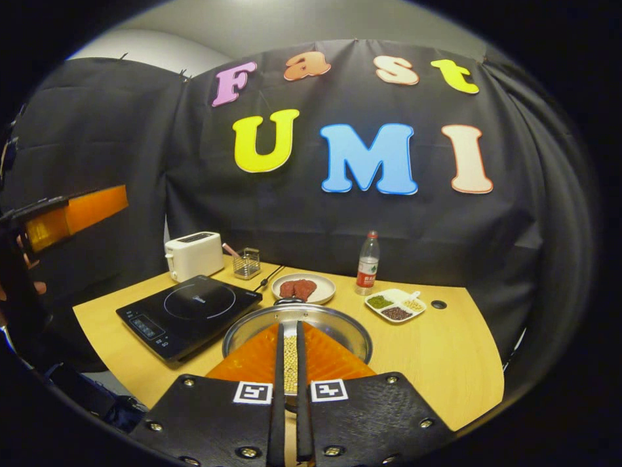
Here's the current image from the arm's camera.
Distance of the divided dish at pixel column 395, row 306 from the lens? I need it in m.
0.541 metres
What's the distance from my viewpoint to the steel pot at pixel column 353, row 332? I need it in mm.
394 millimetres
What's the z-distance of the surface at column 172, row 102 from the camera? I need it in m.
0.822 metres
